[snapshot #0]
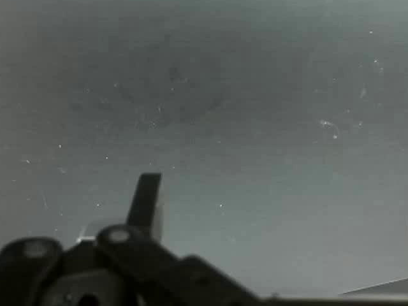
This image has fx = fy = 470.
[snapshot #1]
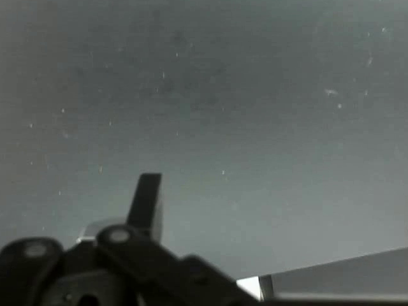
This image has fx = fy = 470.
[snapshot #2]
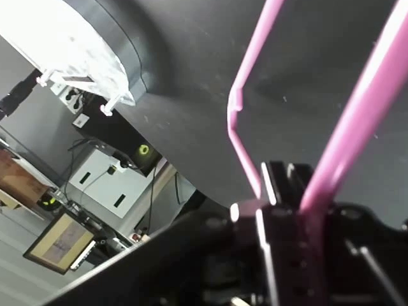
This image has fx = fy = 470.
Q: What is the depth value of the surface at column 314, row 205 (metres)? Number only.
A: 0.132
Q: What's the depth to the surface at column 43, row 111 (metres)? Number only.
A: 2.861
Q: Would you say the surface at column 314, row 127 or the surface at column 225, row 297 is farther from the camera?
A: surface at column 314, row 127
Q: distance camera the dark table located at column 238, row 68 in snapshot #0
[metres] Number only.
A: 0.528
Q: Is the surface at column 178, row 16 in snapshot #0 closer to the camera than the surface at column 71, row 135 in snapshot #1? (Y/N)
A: Y
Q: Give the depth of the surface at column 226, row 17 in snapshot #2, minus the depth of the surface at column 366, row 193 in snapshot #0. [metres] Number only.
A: -0.339
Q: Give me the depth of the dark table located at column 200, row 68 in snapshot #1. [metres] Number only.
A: 0.540
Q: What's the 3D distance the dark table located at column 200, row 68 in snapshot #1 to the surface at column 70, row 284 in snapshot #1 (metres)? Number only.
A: 0.450
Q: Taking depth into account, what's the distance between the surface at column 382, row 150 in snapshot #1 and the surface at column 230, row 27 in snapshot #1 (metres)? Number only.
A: 0.270
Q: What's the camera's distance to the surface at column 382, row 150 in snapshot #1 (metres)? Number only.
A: 0.622
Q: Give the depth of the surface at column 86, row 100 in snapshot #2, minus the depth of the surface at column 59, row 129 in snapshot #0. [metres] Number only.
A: 2.493
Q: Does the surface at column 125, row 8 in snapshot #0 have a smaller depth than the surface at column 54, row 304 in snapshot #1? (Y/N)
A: N
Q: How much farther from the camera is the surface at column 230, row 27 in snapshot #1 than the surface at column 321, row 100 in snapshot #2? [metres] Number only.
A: 0.207
